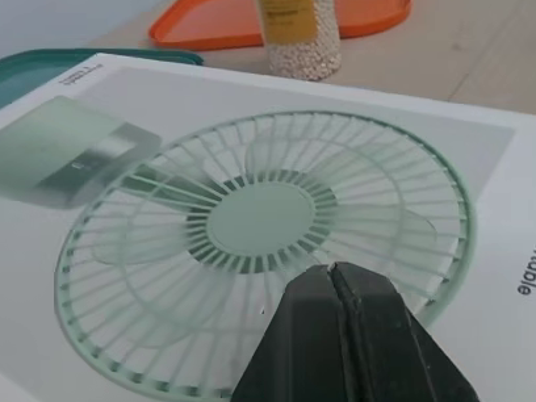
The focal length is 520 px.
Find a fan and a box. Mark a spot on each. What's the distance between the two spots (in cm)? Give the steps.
Fan: at (179, 263), depth: about 13.3 cm
Box: at (97, 247), depth: about 14.2 cm
Offset across the image: about 2.5 cm
Depth offset = 14.2 - 13.3 = 0.9 cm
Total distance = sqrt(offset across the image^2 + depth offset^2) = sqrt(2.5^2 + 0.9^2) = 2.7 cm
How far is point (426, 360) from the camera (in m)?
0.066
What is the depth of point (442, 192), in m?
0.137
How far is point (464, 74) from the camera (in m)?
0.330
